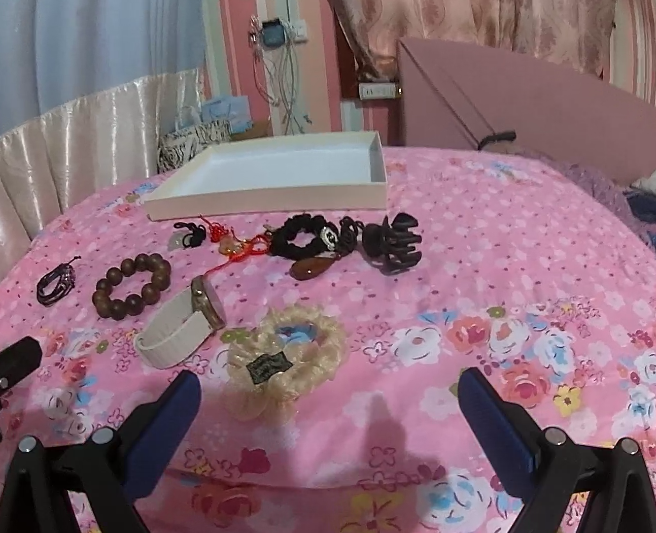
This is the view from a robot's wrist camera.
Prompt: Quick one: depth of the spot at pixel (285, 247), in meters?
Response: 0.293 m

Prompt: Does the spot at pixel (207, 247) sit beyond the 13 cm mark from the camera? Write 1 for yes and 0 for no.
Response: 1

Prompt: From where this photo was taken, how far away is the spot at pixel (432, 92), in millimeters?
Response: 994 mm

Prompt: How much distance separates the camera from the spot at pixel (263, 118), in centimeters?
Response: 118.5 cm

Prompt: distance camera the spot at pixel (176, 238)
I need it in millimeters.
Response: 346 mm

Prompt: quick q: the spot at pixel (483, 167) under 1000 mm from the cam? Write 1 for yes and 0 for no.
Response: 1

